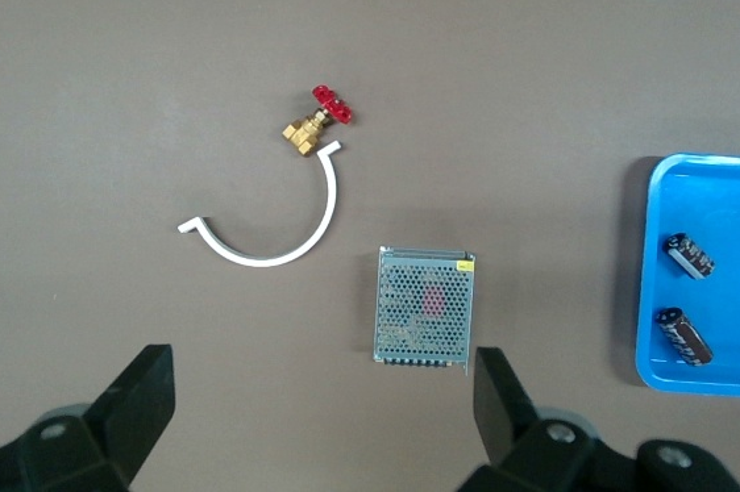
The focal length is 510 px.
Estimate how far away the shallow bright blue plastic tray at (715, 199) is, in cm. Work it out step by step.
Actual span ≈ 26.1 cm
Edge pixels: (704, 155), (704, 393)
Apparent span = 393 - 155 = 238 px
Distance = focal length × actual span / apparent span = 510 × 26.1 / 238 = 55.9 cm
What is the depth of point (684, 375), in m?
0.57
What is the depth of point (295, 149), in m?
0.58
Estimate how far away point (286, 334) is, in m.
0.58
